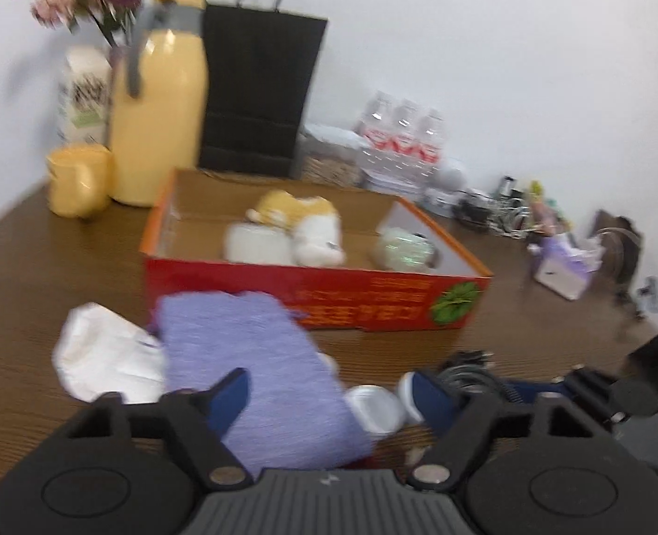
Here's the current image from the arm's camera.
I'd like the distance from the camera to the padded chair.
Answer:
not in this picture
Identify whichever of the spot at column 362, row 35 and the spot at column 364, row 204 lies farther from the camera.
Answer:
the spot at column 362, row 35
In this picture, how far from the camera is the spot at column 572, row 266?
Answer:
roughly 53.7 cm
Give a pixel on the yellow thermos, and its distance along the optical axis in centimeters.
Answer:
column 156, row 116, 38.9 cm
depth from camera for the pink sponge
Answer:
not in frame
